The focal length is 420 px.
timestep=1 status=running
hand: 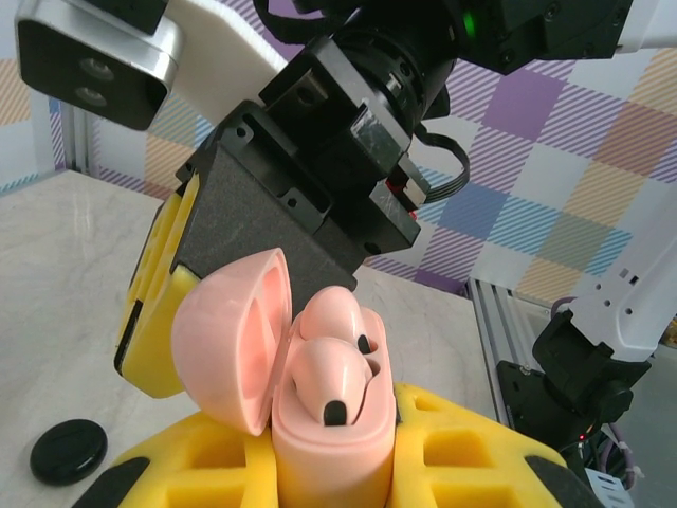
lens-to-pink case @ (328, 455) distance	5.7cm
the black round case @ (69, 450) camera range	30.3cm
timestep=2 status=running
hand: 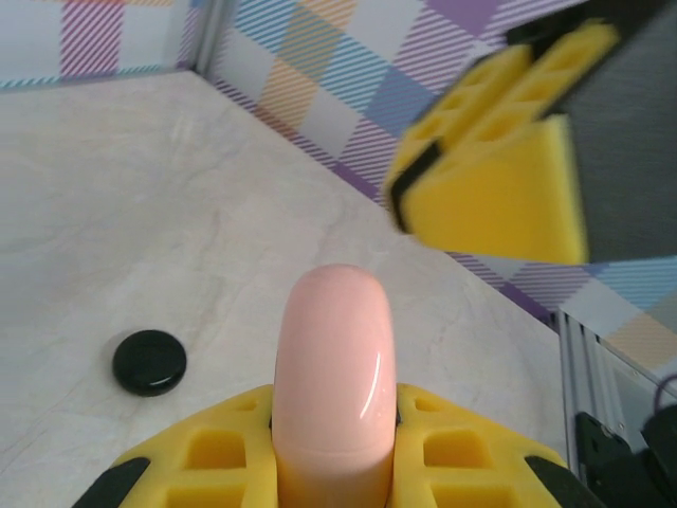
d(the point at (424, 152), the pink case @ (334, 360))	7.2cm
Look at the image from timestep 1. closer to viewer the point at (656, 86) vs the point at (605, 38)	the point at (605, 38)
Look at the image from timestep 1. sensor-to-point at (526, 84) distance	58.7cm
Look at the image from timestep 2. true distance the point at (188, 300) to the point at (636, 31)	34.3cm
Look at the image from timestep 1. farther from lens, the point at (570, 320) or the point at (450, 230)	the point at (450, 230)
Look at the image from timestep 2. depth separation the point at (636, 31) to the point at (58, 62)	42.1cm
